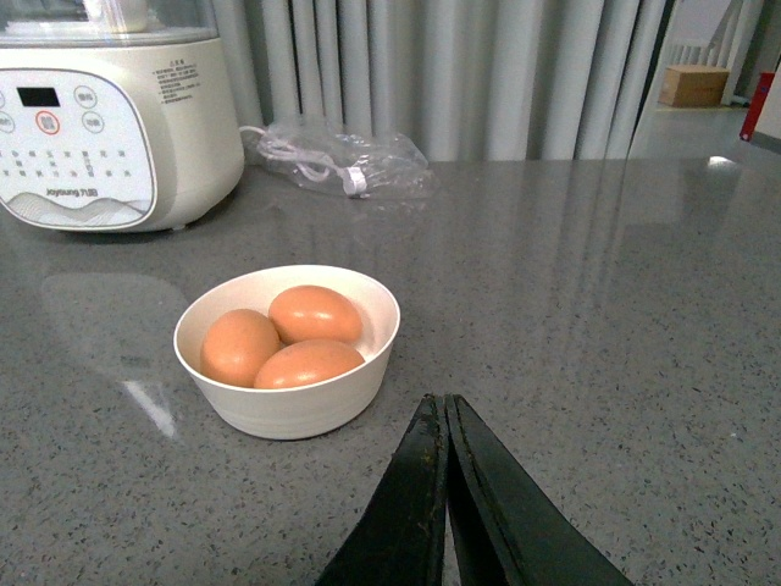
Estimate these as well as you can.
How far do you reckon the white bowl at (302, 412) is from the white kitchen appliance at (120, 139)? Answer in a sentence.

I get 30.5 centimeters.

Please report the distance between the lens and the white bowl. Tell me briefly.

Approximately 22.7 centimeters.

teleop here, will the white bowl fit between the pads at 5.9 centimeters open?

No

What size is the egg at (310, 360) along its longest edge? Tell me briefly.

Roughly 5.0 centimeters.

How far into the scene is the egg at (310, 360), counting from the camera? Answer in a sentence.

Its depth is about 23.4 centimeters.

